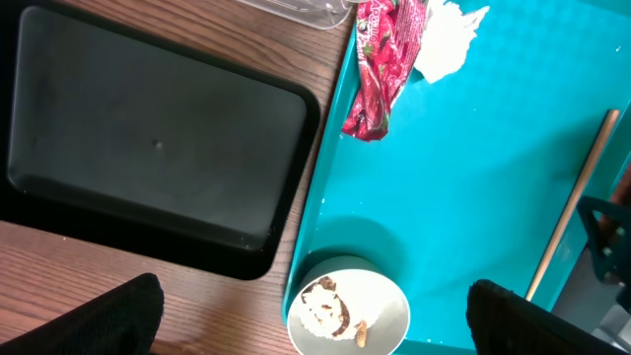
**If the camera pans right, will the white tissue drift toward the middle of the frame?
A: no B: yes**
B

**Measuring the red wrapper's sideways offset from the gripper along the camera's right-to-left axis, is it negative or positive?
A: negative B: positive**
A

